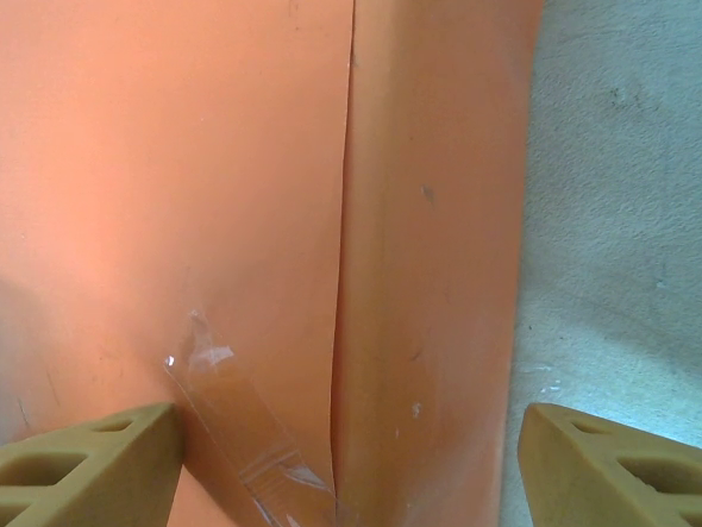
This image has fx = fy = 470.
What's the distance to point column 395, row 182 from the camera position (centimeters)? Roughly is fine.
Somewhere near 7 centimeters.
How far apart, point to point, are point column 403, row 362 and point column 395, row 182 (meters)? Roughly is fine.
roughly 0.03 meters
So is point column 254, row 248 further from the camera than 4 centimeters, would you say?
yep
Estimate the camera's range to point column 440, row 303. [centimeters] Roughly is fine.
I'd estimate 8 centimeters.
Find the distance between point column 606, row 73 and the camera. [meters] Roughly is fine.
It's roughly 0.10 meters from the lens.
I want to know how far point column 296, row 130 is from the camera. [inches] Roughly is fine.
About 3 inches from the camera.
